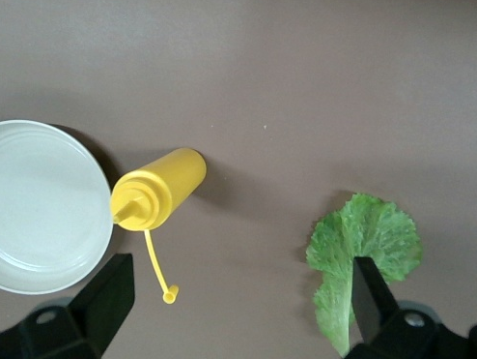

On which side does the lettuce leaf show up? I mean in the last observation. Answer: right
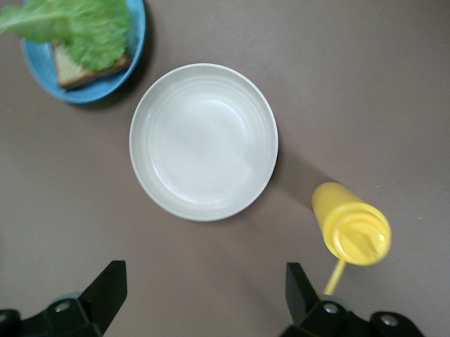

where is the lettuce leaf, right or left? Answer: left
